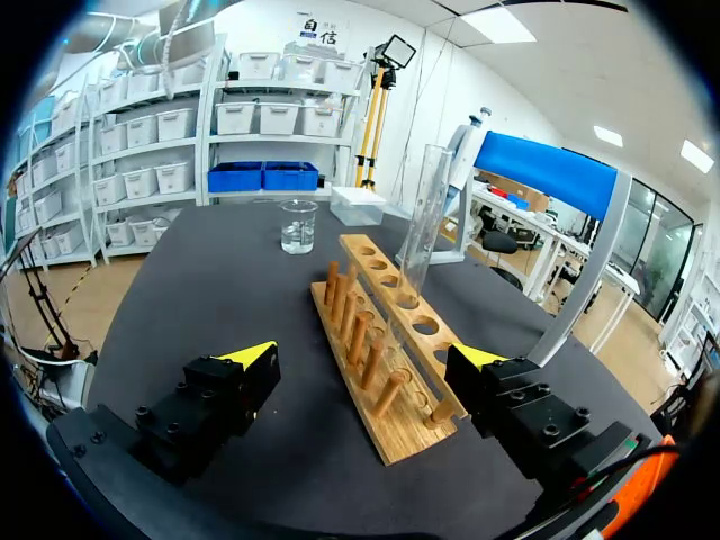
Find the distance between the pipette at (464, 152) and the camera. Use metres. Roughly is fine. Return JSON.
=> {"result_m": 0.30}
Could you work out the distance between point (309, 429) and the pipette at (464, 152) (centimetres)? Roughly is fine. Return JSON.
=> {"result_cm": 38}
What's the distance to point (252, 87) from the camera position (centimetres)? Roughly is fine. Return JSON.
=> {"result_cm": 120}
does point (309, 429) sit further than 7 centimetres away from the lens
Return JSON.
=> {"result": true}
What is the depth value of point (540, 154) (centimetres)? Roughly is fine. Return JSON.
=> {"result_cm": 22}
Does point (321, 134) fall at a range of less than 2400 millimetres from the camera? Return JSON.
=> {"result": true}
